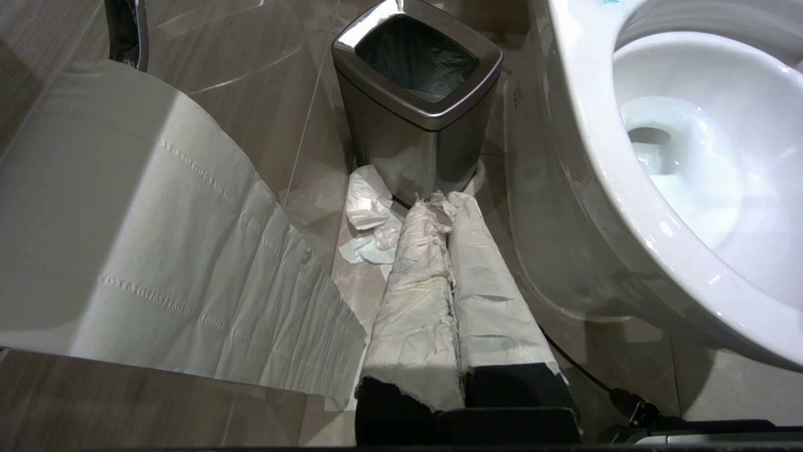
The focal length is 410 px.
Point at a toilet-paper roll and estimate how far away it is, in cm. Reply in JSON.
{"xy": [163, 277], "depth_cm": 15.0}
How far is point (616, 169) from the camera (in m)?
0.358
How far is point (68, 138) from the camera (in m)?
0.135
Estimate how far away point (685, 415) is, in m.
0.651
